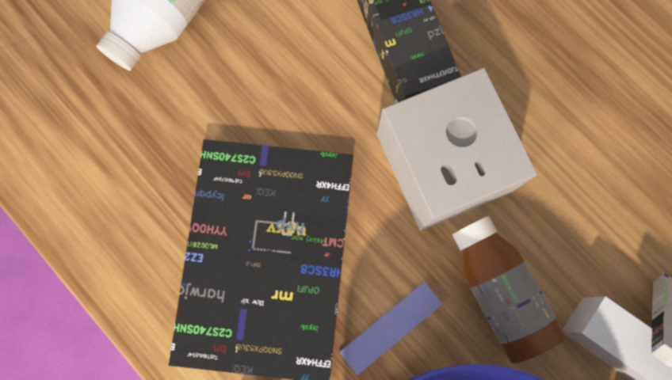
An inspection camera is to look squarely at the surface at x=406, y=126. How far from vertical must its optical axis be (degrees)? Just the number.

0

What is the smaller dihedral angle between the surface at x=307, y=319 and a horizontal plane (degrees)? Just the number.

0

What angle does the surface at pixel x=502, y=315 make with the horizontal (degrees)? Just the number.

43

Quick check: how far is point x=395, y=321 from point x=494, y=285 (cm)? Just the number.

7.9

